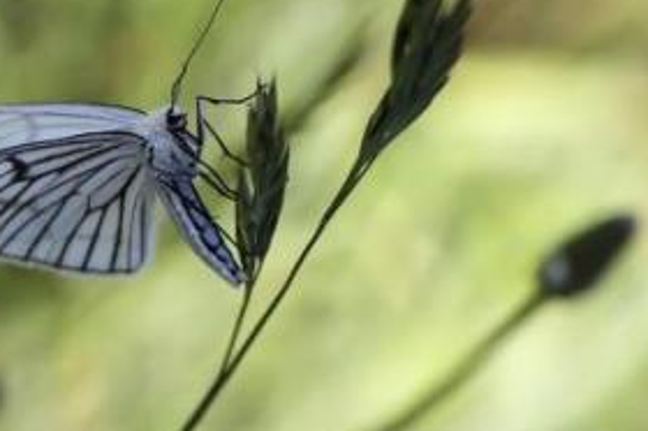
Figure out the length of the dark seed pod located at <586, 256>. [centimetres] Round it.
=> 1
Next, the distance between the white butterfly located at <72, 181> and the dark seed pod located at <586, 256>. [centimetres] Round it.
=> 6
Checking: how far is the white butterfly from my camera right now in centimetres? Round it.
=> 20
What is the distance between the camera and the dark seed pod located at <586, 256> in centimetres? Round it.
=> 24
